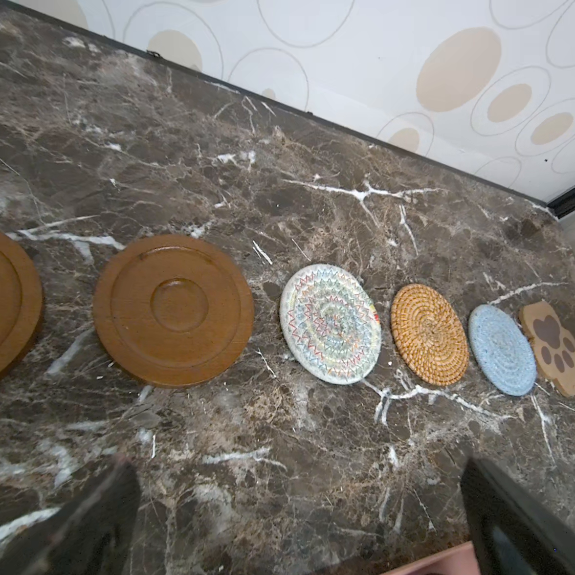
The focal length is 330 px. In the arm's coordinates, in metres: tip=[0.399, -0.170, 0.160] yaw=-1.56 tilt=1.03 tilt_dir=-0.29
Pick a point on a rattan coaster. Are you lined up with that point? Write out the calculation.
Rattan coaster: at (430, 337)
Spot straight below the gripper: (194, 485)
Gap right in the picture ≈ 0.225 m
Gap up in the picture ≈ 0.128 m
Picture right, in the arm's axes = (cos(yaw), sin(yaw)) = (cos(-1.56), sin(-1.56)) = (0.011, -1.000)
Picture up, in the arm's axes = (-sin(yaw), cos(yaw)) = (1.000, 0.011)
Move = gap right * picture right + gap up * picture up = 0.225 * (0.011, -1.000) + 0.128 * (1.000, 0.011) = (0.130, -0.224) m
New position = tip + move = (0.399, -0.170) + (0.130, -0.224) = (0.529, -0.394) m
Length of the move = sqrt(0.130^2 + (-0.224)^2) = 0.259 m
Lined up (within 0.02 m)? 0.259 >= 0.02, so no
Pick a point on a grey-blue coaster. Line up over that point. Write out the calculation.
Grey-blue coaster: at (501, 349)
Spot straight below the gripper: (194, 485)
Gap right in the picture ≈ 0.340 m
Gap up in the picture ≈ 0.131 m
Picture right, in the arm's axes = (cos(yaw), sin(yaw)) = (cos(-1.56), sin(-1.56)) = (0.011, -1.000)
Picture up, in the arm's axes = (-sin(yaw), cos(yaw)) = (1.000, 0.011)
Move = gap right * picture right + gap up * picture up = 0.340 * (0.011, -1.000) + 0.131 * (1.000, 0.011) = (0.135, -0.339) m
New position = tip + move = (0.399, -0.170) + (0.135, -0.339) = (0.534, -0.509) m
Length of the move = sqrt(0.135^2 + (-0.339)^2) = 0.365 m
Lined up already (within 0.02 m)? 0.365 >= 0.02, so no
